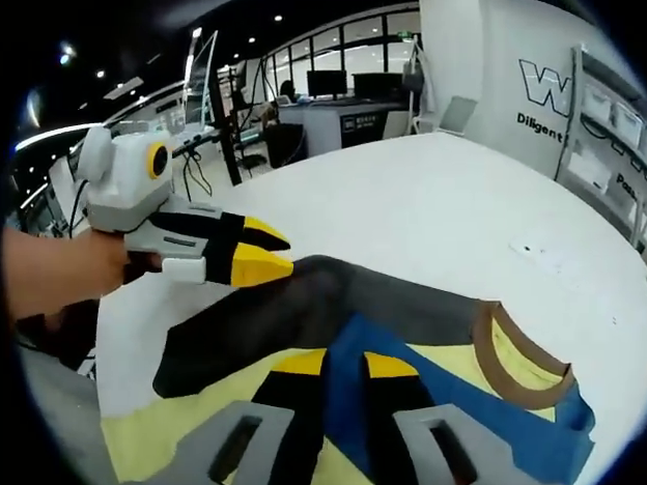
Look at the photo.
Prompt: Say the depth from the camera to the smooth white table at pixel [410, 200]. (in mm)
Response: Estimated at 319 mm.

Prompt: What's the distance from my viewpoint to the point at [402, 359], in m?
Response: It's roughly 0.138 m from the lens.

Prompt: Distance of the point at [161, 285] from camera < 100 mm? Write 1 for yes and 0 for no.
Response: 0

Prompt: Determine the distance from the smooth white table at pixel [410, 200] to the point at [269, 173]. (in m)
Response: 0.304 m

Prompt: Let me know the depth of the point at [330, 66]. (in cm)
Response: About 339.3 cm.

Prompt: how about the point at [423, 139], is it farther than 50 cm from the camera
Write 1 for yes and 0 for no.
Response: 1

